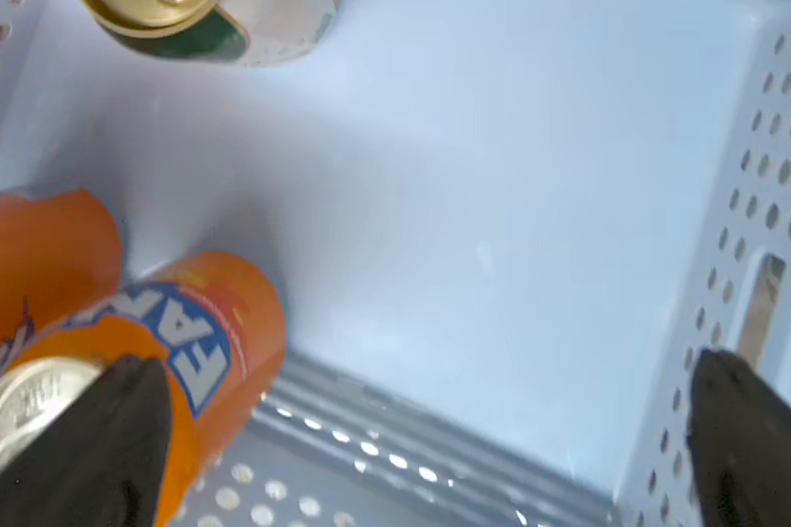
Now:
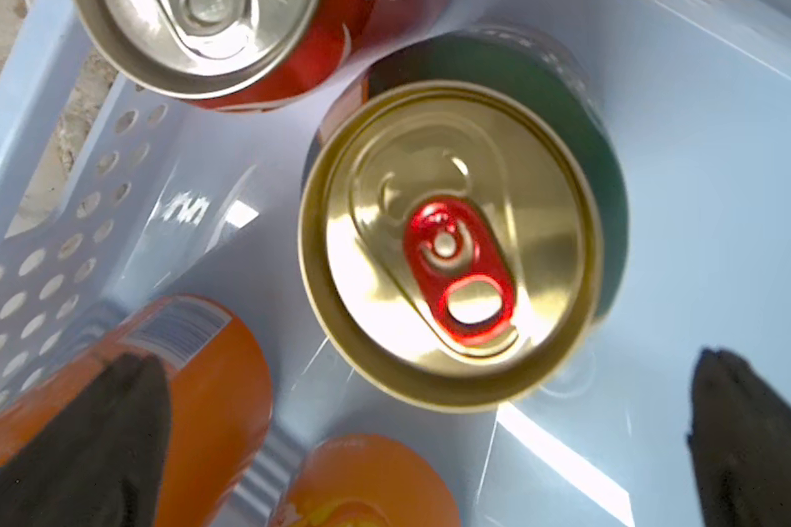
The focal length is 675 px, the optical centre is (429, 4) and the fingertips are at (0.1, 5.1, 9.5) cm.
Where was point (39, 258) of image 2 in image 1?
out of view
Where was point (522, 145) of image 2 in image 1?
out of view
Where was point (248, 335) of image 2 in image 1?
[94, 204]
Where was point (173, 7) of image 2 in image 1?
out of view
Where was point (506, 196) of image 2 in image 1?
out of view
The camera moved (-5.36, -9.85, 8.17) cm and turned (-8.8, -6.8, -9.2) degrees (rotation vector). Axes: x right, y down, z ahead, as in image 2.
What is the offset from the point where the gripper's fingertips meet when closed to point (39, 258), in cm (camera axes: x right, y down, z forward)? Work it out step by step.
Same point in image 1: out of view, so can't triangulate
Depth ≈ 21.0 cm
Right of the camera ≈ -12.1 cm
Down from the camera ≈ 7.4 cm
From the fingertips = (right, down, depth) − fingertips = (-12.1, 7.4, 21.0) − (0.1, 5.1, 9.5) = (-12.2, 2.3, 11.5) cm
If I closed now, would that point be between the fingertips? no
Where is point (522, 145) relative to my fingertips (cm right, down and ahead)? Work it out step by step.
Same point in image 1: out of view, so can't triangulate
Depth ≈ 11.8 cm
Right of the camera ≈ 1.6 cm
Down from the camera ≈ 2.3 cm
From the fingertips = (right, down, depth) − fingertips = (1.6, 2.3, 11.8) − (0.1, 5.1, 9.5) = (1.5, -2.8, 2.3) cm
If I closed now, would that point be between the fingertips? no
